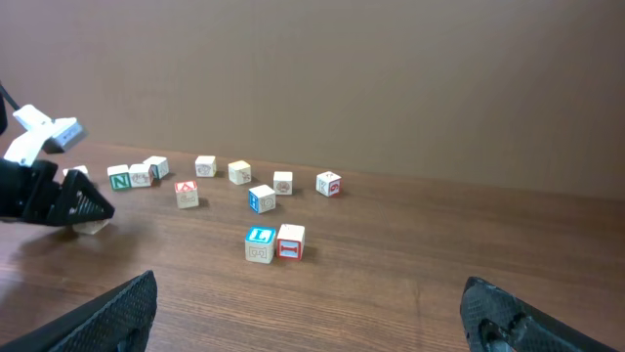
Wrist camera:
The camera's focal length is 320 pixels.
- Ranking pixel (65, 336) and pixel (129, 81) by distance from the camera, which comes out farther?
= pixel (129, 81)
- What's the as-the-crow-flies distance from pixel (402, 97) to pixel (469, 244)? Give it in inches.
= 10.6
- Find the real distance, not the image one, between pixel (608, 172) and pixel (129, 81). Give it in inches.
= 35.8
- Give me the depth of pixel (402, 97). Give it in inches.
= 21.9
- Pixel (469, 244) or pixel (393, 147): which one is farther away from the camera?
= pixel (393, 147)
- 7 inches: is pixel (178, 229) farther than that from the camera?
= yes
